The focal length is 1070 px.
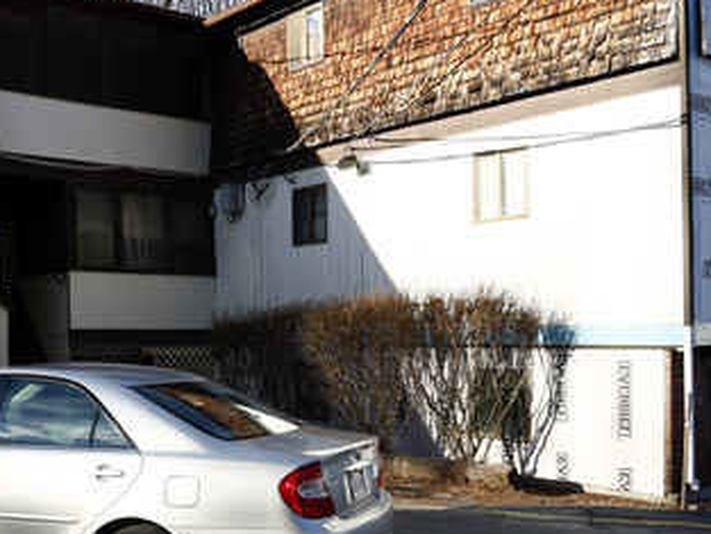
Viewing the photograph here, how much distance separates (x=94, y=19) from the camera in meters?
17.6

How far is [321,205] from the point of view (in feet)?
56.5

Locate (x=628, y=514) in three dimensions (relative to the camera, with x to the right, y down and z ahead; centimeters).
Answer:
(280, 254, 1118)

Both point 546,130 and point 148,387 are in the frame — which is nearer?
point 148,387

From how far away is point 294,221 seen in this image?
1758 cm

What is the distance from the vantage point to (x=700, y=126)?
40.0 ft

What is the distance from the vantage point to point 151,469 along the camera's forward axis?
19.3ft

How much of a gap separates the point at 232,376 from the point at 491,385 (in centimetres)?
550

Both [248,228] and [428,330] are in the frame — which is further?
[248,228]

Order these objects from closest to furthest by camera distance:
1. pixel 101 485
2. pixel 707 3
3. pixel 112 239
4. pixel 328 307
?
pixel 101 485, pixel 707 3, pixel 328 307, pixel 112 239

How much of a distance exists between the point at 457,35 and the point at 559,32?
187 cm

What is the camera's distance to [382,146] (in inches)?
631

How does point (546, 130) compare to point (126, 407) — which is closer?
point (126, 407)

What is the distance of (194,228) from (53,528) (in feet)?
43.0

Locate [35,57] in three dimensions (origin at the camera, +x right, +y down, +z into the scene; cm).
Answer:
(-511, -334, 1684)

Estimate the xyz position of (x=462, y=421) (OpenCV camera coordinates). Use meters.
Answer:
(1.33, 1.93, 13.53)

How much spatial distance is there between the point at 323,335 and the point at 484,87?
3.99 m

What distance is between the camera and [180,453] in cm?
592

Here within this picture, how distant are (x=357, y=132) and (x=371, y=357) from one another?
13.2ft

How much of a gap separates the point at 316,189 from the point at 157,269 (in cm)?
317

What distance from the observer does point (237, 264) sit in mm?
18645

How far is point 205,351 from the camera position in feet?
61.7

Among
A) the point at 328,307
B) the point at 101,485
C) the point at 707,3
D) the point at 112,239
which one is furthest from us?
the point at 112,239
